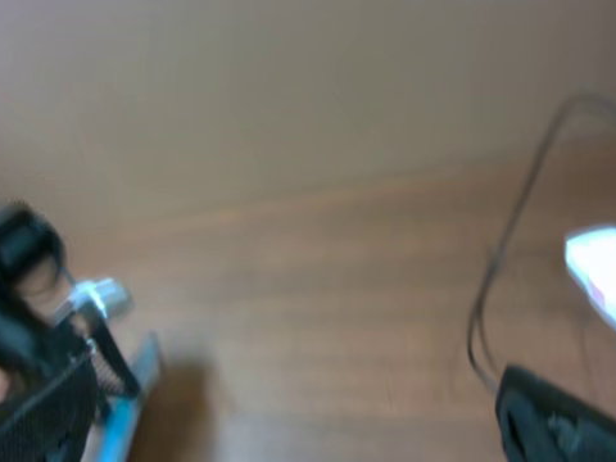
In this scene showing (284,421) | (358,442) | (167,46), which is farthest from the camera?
(167,46)

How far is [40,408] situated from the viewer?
72mm

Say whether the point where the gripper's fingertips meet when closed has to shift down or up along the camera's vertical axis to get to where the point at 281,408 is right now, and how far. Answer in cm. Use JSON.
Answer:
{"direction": "down", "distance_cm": 12.7}

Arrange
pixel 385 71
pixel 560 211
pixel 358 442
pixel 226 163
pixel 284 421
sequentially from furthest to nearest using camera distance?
pixel 226 163, pixel 385 71, pixel 560 211, pixel 284 421, pixel 358 442

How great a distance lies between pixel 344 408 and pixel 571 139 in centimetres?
46.1

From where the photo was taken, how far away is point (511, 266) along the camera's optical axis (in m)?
0.420

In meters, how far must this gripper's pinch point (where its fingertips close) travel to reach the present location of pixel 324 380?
0.311

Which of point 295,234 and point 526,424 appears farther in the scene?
point 295,234

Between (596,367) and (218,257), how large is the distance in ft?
1.516

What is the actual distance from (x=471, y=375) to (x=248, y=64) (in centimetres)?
47.2

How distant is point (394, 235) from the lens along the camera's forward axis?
1.706 ft

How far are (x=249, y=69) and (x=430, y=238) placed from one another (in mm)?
336

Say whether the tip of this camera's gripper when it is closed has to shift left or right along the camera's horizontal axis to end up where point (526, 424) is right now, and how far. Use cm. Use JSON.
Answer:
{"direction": "right", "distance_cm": 4.6}

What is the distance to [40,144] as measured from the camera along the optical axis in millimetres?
746

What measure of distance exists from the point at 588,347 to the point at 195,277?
18.19 inches

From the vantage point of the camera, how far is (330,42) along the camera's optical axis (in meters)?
0.535

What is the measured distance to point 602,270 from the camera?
33.4 centimetres

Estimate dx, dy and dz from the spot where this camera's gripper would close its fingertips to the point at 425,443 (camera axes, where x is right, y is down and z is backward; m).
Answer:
(0.091, 0.125, -0.220)

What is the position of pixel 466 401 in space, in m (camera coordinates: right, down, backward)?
(0.125, 0.134, -0.330)

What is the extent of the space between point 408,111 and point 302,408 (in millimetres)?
406

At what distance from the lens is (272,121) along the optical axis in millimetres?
623

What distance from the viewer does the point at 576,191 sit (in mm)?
473

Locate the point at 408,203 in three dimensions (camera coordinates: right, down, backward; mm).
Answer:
(135, -37, -561)

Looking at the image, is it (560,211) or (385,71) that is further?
(385,71)

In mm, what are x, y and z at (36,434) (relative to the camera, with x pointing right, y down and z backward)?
(-48, 36, -72)

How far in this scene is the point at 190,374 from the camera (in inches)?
17.66

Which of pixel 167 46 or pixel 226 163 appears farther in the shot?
pixel 226 163
